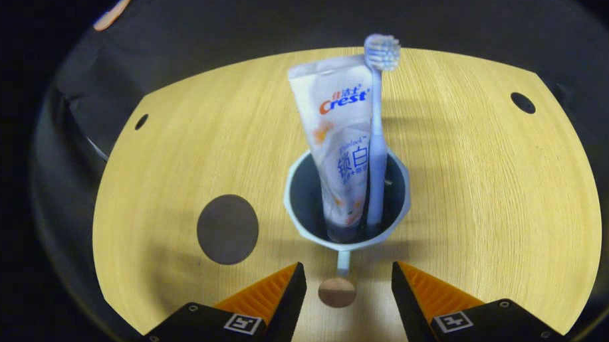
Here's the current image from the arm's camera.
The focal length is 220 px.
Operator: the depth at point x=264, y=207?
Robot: 0.229 m.
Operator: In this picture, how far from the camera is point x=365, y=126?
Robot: 0.104 m.
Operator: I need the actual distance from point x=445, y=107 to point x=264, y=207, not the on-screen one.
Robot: 0.268 m.
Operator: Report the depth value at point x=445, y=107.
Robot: 0.224 m.
